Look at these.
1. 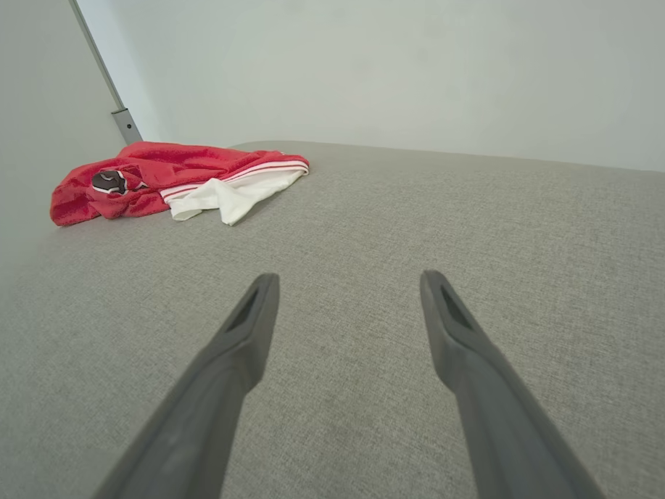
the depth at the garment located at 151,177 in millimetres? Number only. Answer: 405
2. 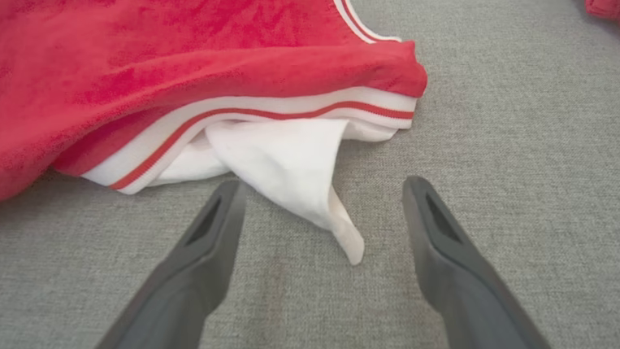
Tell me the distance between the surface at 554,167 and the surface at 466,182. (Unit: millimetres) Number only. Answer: 40
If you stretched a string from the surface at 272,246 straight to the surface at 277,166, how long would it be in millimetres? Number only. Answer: 31
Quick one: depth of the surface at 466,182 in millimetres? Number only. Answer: 162
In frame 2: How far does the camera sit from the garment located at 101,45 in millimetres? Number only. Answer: 164
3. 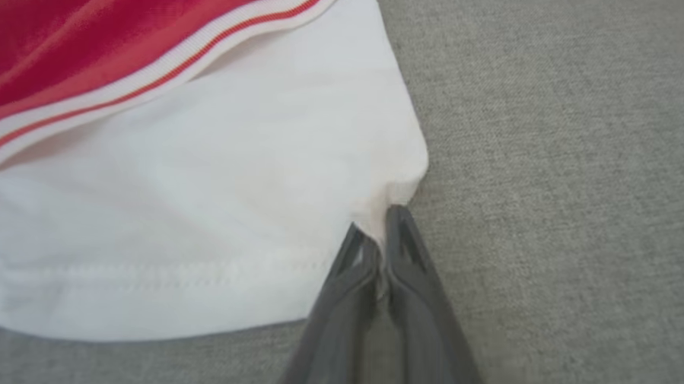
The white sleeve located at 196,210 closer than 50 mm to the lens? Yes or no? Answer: no
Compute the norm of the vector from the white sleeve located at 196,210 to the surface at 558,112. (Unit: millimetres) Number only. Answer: 111
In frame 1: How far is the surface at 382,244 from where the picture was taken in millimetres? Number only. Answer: 261
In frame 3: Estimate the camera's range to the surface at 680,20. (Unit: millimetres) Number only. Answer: 120
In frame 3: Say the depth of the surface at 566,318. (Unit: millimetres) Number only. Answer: 79
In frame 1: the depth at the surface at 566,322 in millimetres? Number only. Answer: 173
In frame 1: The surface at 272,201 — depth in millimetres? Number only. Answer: 361
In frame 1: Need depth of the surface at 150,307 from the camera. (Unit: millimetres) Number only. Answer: 271
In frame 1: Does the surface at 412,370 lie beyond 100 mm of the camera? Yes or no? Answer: yes
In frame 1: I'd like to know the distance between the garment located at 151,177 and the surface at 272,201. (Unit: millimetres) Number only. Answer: 146
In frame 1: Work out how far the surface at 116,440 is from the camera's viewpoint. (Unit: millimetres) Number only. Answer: 192
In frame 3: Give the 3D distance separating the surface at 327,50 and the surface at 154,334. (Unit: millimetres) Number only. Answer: 103
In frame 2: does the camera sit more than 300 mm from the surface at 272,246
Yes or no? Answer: no
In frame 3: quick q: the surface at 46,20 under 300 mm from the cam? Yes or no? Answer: yes
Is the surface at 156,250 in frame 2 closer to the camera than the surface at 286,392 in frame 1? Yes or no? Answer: yes
